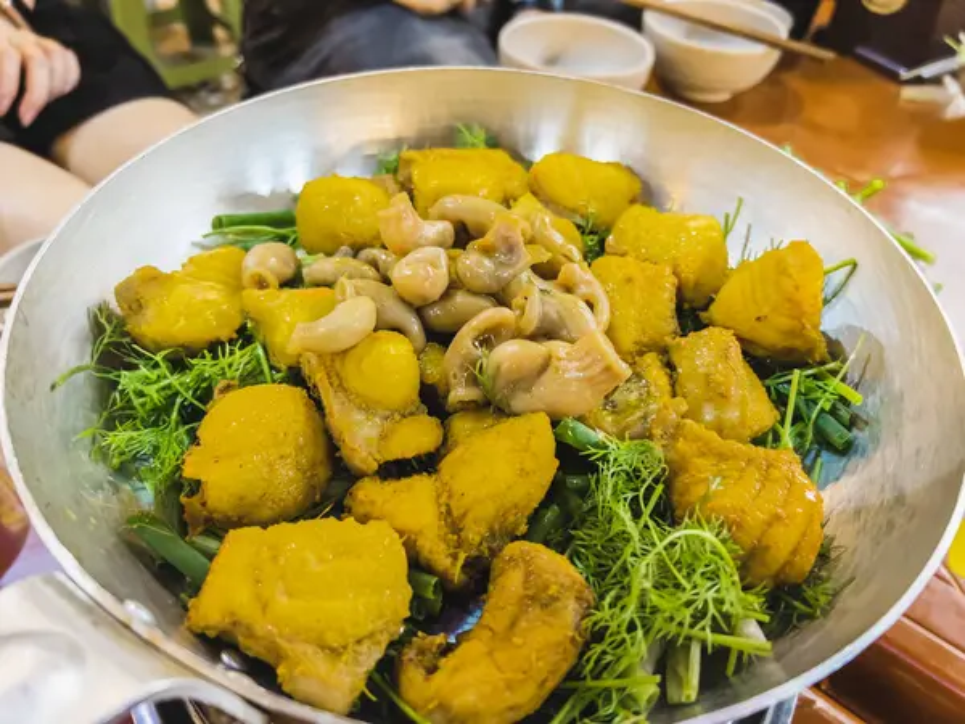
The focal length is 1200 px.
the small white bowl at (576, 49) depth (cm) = 86.2
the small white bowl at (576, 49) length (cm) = 11.0
